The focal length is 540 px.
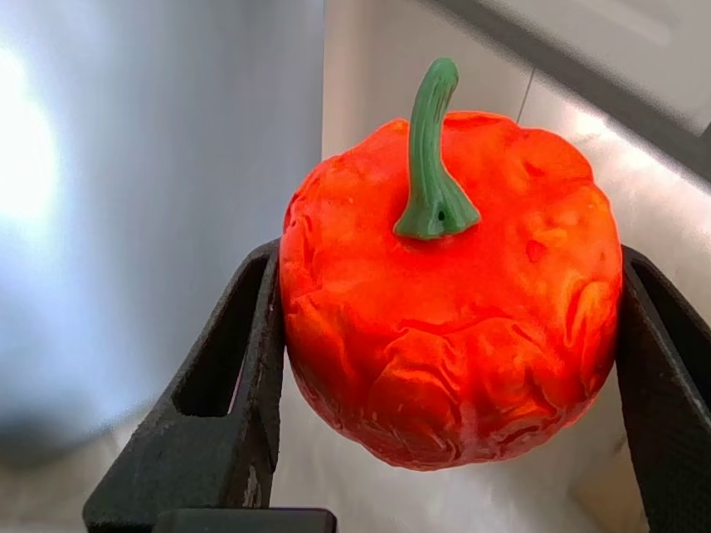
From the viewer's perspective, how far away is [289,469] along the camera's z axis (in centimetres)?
99.4

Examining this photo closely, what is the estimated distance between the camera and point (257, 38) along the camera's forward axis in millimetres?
674

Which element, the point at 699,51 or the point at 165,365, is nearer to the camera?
the point at 699,51

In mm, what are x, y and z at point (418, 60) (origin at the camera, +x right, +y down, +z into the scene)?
(112, -370, 955)

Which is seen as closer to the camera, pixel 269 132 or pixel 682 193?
pixel 269 132

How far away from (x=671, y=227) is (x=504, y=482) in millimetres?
940

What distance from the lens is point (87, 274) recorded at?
2.499 ft

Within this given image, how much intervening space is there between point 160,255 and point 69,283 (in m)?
0.122

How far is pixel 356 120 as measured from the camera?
97.2cm

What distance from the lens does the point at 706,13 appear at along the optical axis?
27.9 cm

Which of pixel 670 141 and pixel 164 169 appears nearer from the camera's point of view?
pixel 670 141

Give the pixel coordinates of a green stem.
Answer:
(431, 157)

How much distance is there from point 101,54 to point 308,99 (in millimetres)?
279

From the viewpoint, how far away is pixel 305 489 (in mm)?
976

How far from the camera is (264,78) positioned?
71.8 centimetres

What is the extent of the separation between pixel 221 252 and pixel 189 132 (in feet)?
0.747

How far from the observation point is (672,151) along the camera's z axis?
0.327m

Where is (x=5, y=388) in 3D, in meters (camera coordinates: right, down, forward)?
(-0.506, 0.177, 0.810)
